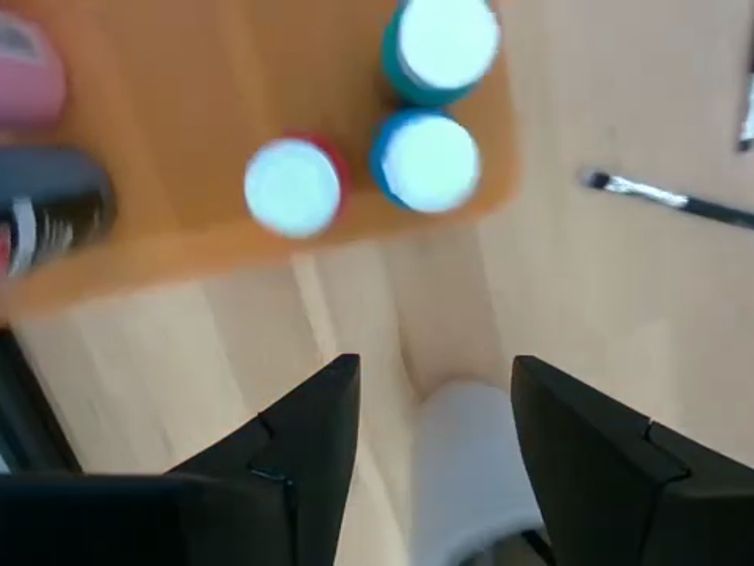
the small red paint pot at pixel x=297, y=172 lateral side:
left
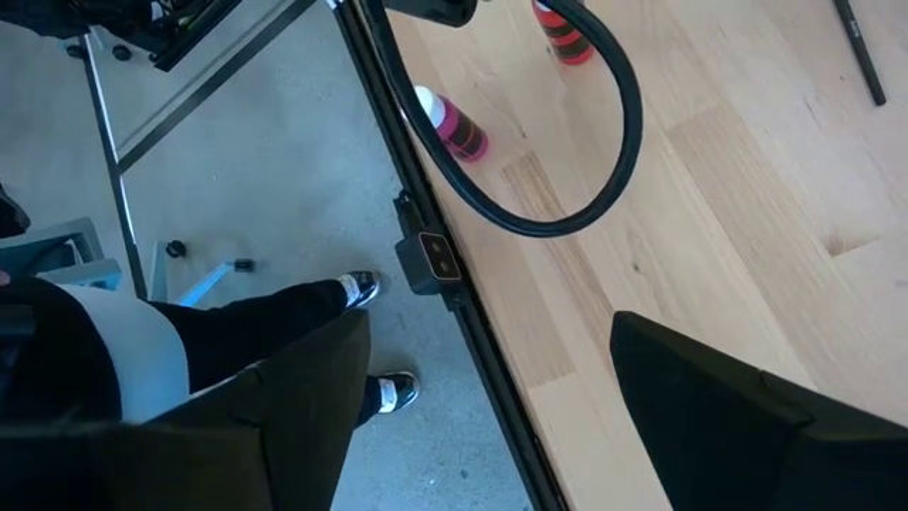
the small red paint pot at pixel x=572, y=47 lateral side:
right
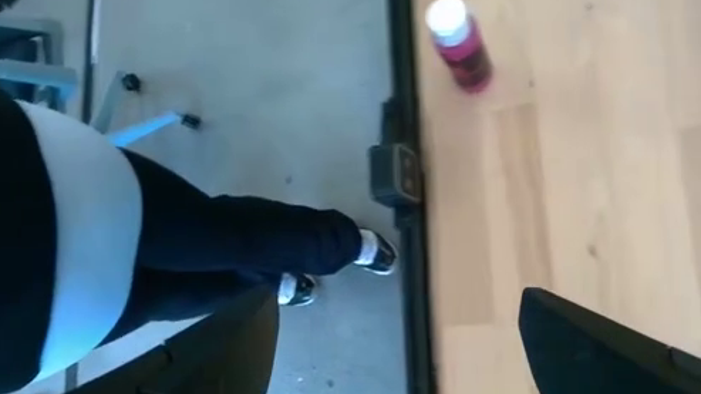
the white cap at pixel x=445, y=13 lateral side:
right
